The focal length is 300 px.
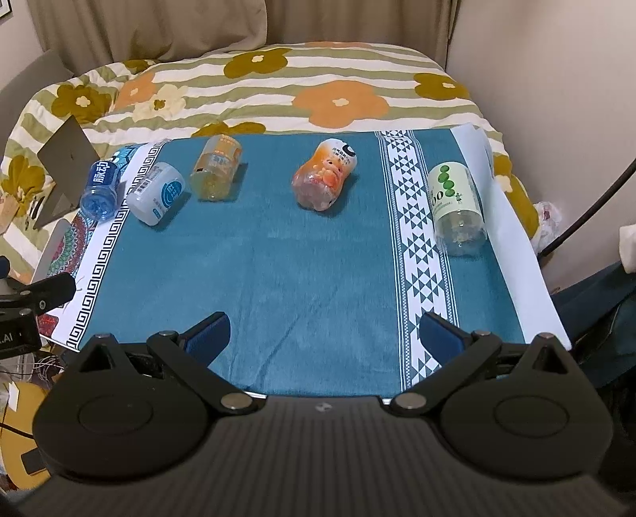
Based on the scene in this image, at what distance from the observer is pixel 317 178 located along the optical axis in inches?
13.25

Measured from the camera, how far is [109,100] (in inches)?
36.94

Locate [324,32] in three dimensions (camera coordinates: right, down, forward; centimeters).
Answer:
(1.0, -98.4, 107.4)

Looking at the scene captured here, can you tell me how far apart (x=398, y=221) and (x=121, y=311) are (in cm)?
36.7

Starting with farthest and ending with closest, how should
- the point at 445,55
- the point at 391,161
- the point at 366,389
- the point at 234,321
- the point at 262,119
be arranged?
the point at 445,55 > the point at 262,119 > the point at 391,161 > the point at 234,321 > the point at 366,389

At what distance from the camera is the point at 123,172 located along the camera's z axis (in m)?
0.432

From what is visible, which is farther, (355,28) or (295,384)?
(355,28)

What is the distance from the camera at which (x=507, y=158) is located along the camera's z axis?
0.590 m

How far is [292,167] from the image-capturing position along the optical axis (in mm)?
415

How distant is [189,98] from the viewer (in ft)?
2.892

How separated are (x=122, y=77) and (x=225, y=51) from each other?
55.1cm

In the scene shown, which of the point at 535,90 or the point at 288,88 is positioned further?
the point at 288,88

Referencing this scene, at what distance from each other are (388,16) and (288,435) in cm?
144.1

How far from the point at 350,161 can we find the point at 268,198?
4.66 inches

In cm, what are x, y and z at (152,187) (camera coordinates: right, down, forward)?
(-21.9, -8.0, 33.0)

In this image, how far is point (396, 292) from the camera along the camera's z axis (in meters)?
0.313

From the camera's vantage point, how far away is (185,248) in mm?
346

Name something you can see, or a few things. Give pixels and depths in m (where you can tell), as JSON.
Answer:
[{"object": "barcode", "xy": [142, 185], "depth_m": 0.328}, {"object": "teal cloth", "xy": [278, 271], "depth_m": 0.330}, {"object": "grey folded stand", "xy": [64, 170]}]
